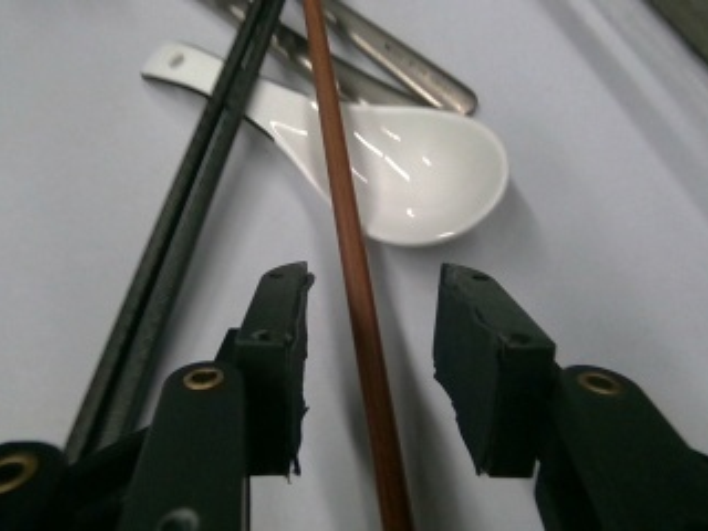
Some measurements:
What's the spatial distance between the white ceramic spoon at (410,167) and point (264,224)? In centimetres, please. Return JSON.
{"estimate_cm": 4.6}

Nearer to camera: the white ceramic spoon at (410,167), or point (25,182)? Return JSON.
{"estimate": "white ceramic spoon at (410,167)"}

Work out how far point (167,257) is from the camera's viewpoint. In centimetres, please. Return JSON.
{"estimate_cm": 13.0}

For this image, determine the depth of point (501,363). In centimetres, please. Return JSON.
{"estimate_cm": 6.8}

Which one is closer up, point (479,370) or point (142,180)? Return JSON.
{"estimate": "point (479,370)"}

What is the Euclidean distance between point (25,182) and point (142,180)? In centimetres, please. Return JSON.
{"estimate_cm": 4.2}

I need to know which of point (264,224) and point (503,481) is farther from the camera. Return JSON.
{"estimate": "point (264,224)"}

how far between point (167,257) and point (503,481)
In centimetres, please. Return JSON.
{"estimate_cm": 10.2}

